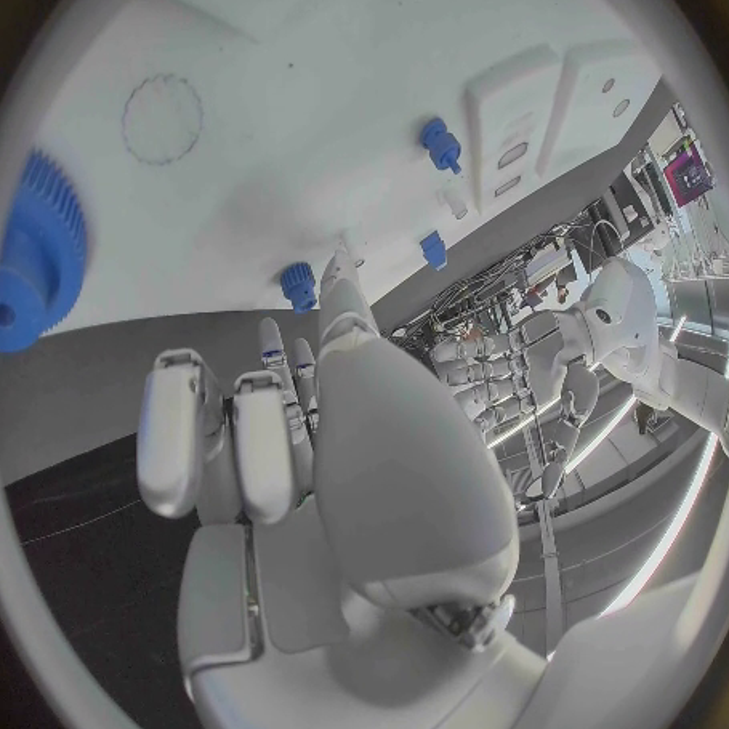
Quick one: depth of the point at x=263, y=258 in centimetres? ~10.1 centimetres
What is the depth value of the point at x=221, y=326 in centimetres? ~13.4 centimetres
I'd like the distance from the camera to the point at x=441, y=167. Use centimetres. ~7.7 centimetres
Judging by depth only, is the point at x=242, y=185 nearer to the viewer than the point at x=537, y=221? yes
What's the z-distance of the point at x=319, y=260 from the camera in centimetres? ~13.2 centimetres
